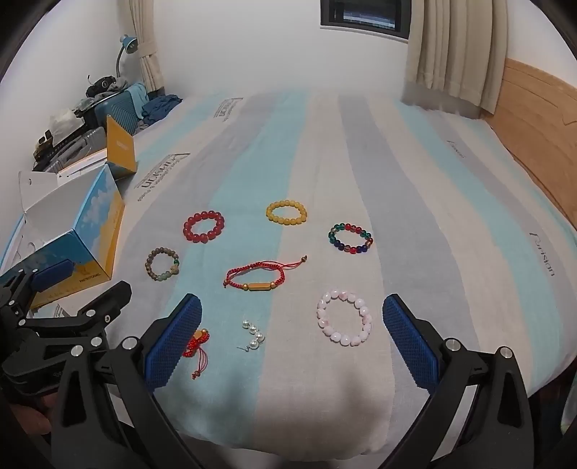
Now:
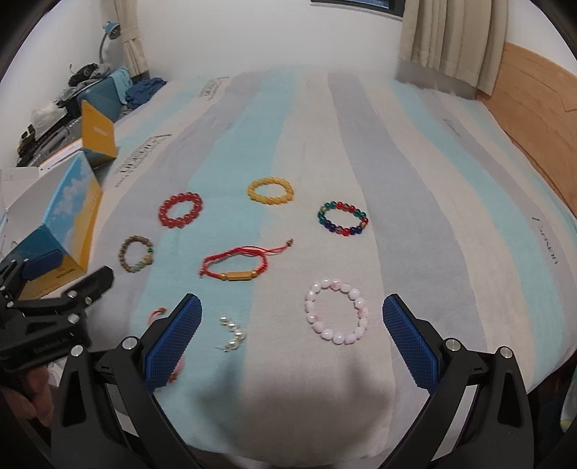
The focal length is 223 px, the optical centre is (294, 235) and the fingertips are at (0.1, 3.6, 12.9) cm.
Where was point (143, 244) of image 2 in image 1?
[169, 255]
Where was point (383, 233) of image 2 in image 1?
[386, 250]
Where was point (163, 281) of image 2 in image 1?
[189, 289]
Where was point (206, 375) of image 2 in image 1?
[228, 371]
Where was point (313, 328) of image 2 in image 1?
[324, 331]
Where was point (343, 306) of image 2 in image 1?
[350, 313]
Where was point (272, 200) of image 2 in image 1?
[288, 221]
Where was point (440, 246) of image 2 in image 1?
[437, 261]
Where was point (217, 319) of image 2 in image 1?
[240, 323]
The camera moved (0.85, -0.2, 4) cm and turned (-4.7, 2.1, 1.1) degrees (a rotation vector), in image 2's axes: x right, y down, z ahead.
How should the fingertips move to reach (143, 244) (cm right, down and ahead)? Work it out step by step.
In image 1: (169, 255)
Lens distortion: too large to triangulate
Depth ≈ 27.3 cm
Right of the camera ≈ -22.2 cm
Down from the camera ≈ 1.3 cm
From the fingertips = (right, down, depth) − fingertips = (-22.2, 1.3, 27.3) − (0.1, 3.6, 12.9) = (-22.3, -2.3, 14.4) cm
Between the fingers? no
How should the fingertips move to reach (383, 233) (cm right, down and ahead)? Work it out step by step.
In image 1: (386, 250)
Lens distortion: small
With the camera's turn undone = (386, 250) rotated by (4.7, -2.1, -1.1) degrees = (377, 230)
Shift in x = 377 − 383 = -6 px, too small to triangulate
Depth ≈ 28.9 cm
Right of the camera ≈ 12.3 cm
Down from the camera ≈ -0.3 cm
From the fingertips = (right, down, depth) − fingertips = (12.3, -0.3, 28.9) − (0.1, 3.6, 12.9) = (12.2, -3.9, 16.0) cm
Between the fingers? no
